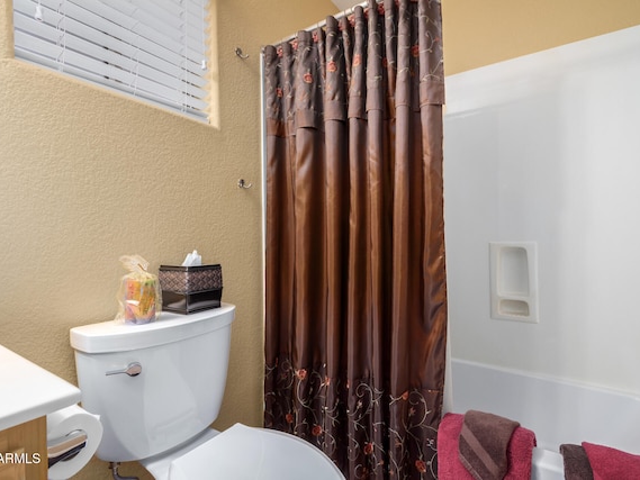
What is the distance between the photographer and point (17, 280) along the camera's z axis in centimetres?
85

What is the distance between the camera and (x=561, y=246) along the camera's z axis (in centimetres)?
157

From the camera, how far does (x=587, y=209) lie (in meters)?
1.52

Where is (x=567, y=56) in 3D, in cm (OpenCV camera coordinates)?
(113, -84, 155)

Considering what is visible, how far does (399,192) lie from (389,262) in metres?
0.25

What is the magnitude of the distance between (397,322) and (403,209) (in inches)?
14.5

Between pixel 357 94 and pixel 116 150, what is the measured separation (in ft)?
2.64

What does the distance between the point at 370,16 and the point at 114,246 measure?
113cm

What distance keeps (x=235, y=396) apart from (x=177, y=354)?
56 cm

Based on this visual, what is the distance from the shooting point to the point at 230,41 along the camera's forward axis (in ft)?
4.50

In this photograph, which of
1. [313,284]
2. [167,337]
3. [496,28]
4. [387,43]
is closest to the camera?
[167,337]

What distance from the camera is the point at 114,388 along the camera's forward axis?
858mm

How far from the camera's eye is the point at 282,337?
1.45m

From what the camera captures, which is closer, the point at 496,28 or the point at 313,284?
the point at 313,284

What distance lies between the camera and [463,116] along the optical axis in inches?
70.6

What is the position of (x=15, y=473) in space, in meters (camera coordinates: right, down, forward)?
(-0.40, 0.30, 0.44)

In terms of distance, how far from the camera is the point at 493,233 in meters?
1.72

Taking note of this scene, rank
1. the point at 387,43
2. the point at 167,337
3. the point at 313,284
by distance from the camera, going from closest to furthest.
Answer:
1. the point at 167,337
2. the point at 387,43
3. the point at 313,284

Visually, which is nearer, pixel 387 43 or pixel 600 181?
pixel 387 43

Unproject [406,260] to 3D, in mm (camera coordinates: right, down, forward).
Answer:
(284, 66, 1112)

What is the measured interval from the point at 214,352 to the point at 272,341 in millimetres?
400

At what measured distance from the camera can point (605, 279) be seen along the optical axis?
1493 mm

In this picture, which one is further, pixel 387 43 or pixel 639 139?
pixel 639 139
